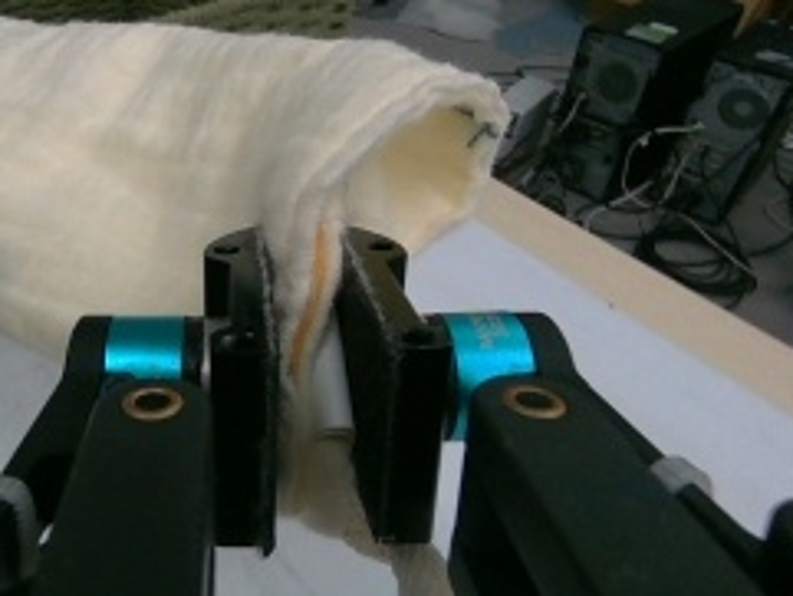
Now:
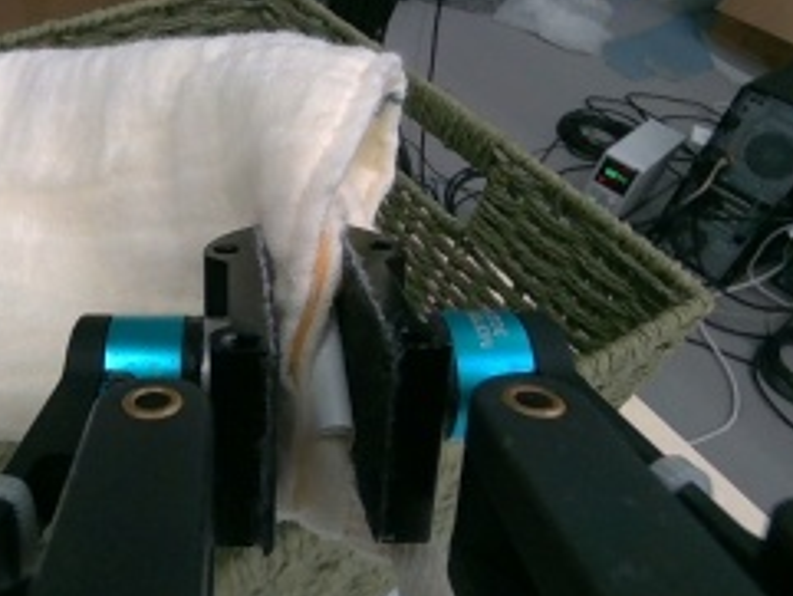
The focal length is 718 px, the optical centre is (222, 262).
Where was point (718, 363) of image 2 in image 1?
hidden
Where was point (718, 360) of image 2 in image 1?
hidden
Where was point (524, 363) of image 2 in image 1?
on the gripper
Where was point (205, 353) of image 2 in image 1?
on the gripper
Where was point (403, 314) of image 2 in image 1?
on the gripper
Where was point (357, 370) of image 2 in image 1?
on the gripper
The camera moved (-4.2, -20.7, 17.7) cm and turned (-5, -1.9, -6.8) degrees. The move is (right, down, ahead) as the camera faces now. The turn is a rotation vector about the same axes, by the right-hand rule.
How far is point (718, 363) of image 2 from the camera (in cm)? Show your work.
Same point in image 1: hidden, so can't triangulate
Depth ≈ 125.4 cm
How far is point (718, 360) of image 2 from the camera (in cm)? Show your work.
Same point in image 1: hidden, so can't triangulate
Depth ≈ 125.7 cm
